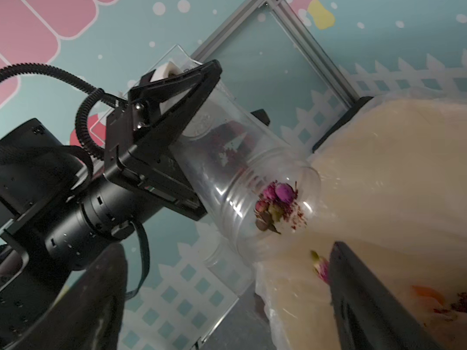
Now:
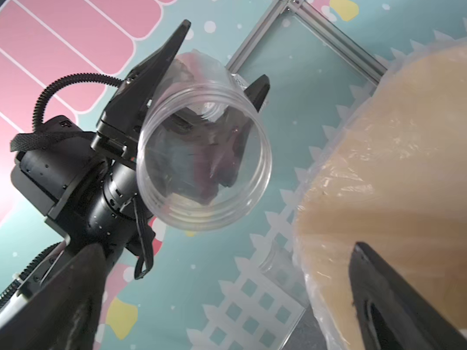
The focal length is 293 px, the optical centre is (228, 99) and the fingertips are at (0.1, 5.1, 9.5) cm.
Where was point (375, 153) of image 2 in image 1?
[343, 183]
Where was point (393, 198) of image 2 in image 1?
[352, 227]
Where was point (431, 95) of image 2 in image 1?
[404, 137]
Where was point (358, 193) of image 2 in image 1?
[321, 219]
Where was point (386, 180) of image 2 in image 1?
[349, 210]
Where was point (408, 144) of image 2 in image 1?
[375, 180]
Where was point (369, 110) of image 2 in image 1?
[342, 139]
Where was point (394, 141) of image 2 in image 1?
[363, 174]
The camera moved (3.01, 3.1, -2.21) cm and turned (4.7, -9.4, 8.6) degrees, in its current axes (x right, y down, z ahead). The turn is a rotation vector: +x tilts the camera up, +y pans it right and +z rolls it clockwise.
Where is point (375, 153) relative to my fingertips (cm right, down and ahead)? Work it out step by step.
In image 1: (343, 183)
Lens distortion: small
With the camera's turn undone = (343, 183) rotated by (-4.7, 9.4, -8.6) degrees = (422, 194)
Shift in x = 422 - 375 = 47 px
Pixels from centre = 422 - 228 = 194 px
Depth = (focal length * move right - pixels from centre * move ahead) / shift = (293 * 3.01 - 194 * (-2.21)) / 47 = (881.93 - (-428.74)) / 47 = 1310.67 / 47 = 27.9 cm
Right of the camera ≈ 14.0 cm
Down from the camera ≈ 4.8 cm
Offset = (right, down, depth) - fingertips = (14.0, 4.8, 27.9) - (0.1, 5.1, 9.5) = (13.9, -0.3, 18.4) cm
Between the fingers? no
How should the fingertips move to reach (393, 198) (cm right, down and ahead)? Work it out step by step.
In image 1: (352, 227)
Lens distortion: small
With the camera's turn undone = (352, 227) rotated by (-4.7, 9.4, -8.6) degrees = (443, 244)
Shift in x = 443 - 393 = 50 px
Pixels from centre = 443 - 228 = 215 px
Depth = (focal length * move right - pixels from centre * move ahead) / shift = (293 * 3.01 - 215 * (-2.21)) / 50 = (881.93 - (-475.15)) / 50 = 1357.08 / 50 = 27.1 cm
Right of the camera ≈ 15.3 cm
Down from the camera ≈ 8.5 cm
Offset = (right, down, depth) - fingertips = (15.3, 8.5, 27.1) - (0.1, 5.1, 9.5) = (15.2, 3.4, 17.6) cm
Between the fingers? no
